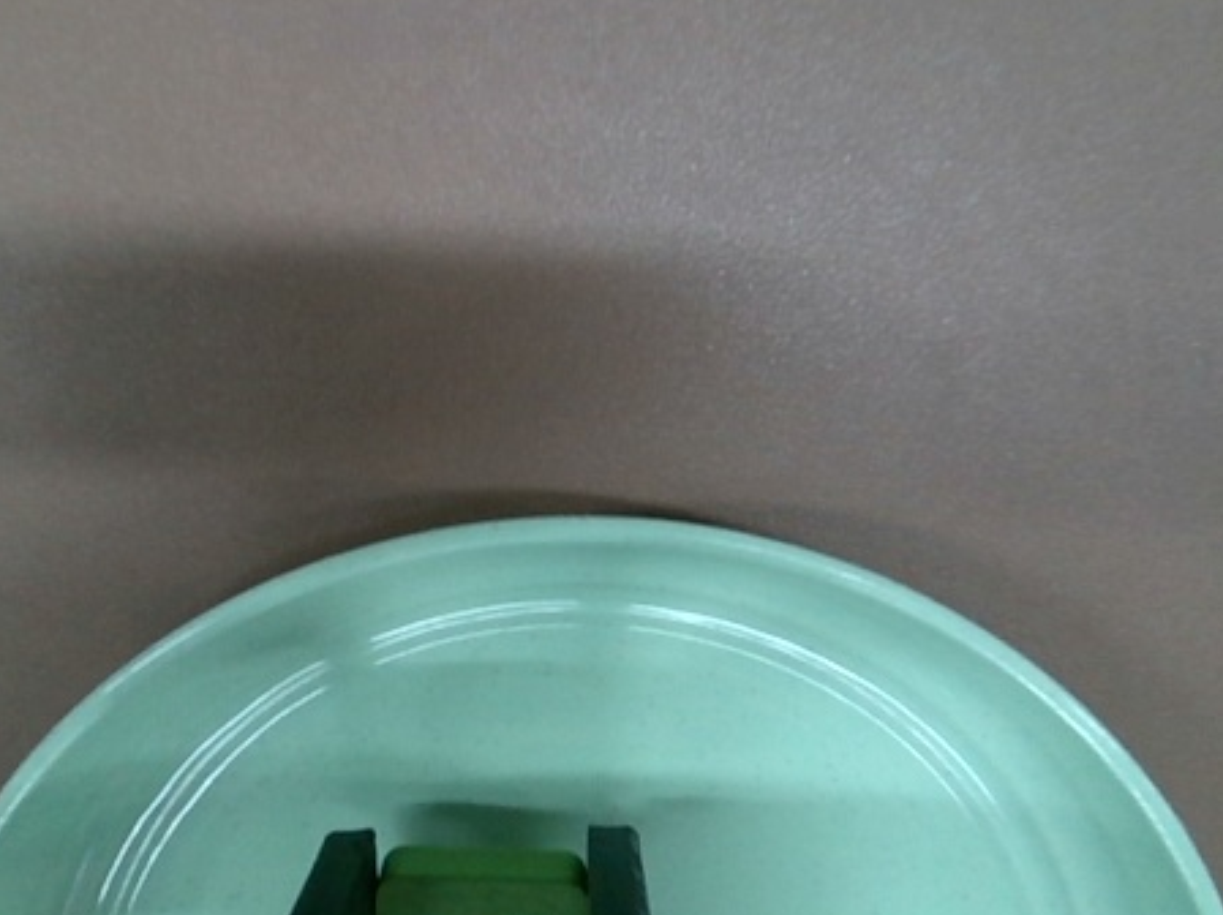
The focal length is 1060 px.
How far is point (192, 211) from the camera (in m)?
0.15
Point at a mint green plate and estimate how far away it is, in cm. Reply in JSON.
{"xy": [853, 782], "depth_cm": 16.4}
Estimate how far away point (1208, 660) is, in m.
0.16
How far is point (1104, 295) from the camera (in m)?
0.15
